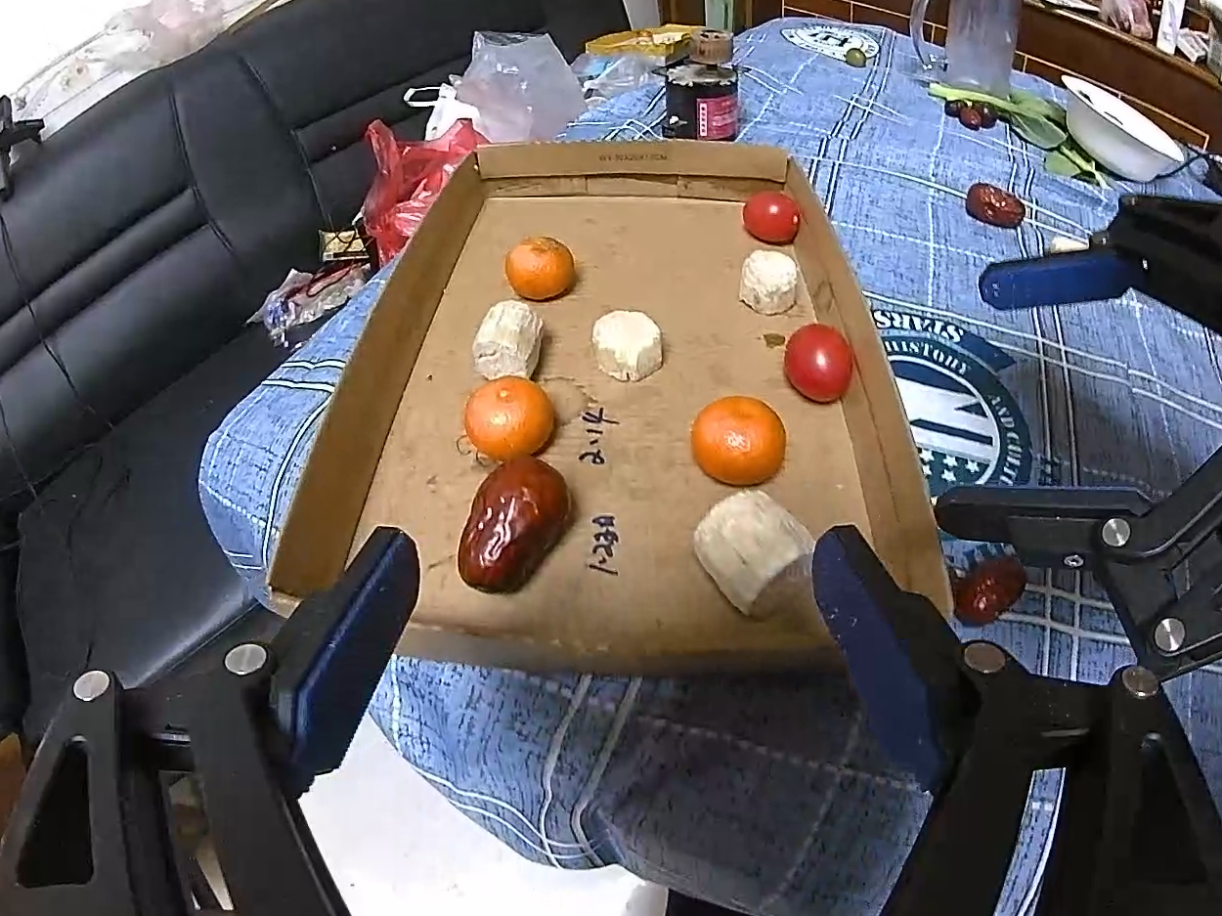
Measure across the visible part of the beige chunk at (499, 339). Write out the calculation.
Real span ≈ 2.7 cm
Opposite edges: (475, 336), (540, 345)
Apparent span = sqrt((540 - 475)^2 + (345 - 336)^2) = 66 px
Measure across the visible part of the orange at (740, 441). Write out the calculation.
Real span ≈ 3.4 cm
Opposite edges: (690, 441), (785, 441)
Apparent span = 785 - 690 = 95 px
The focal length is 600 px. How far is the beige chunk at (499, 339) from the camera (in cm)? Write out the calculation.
Distance from the camera = focal length * real span / apparent span = 600 * 2.7 / 66 = 24.5 cm
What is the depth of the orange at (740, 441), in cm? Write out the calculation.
Distance from the camera = focal length * real span / apparent span = 600 * 3.4 / 95 = 21.5 cm
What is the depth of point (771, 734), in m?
0.154
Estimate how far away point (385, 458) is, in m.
0.233
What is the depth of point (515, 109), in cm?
79.8
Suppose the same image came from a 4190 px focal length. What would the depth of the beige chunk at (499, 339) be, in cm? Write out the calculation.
Distance from the camera = focal length * real span / apparent span = 4190 * 2.7 / 66 = 171.4 cm
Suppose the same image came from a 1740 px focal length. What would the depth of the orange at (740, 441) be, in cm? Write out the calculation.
Distance from the camera = focal length * real span / apparent span = 1740 * 3.4 / 95 = 62.3 cm
